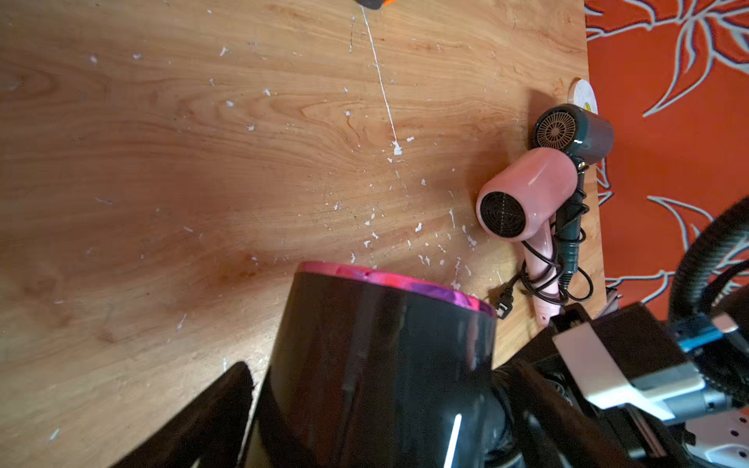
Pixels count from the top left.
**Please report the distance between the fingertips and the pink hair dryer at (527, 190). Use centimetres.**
Approximately 25.7 centimetres.

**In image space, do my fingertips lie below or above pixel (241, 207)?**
Below.

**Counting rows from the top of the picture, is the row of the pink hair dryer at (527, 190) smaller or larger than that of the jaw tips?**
Smaller.

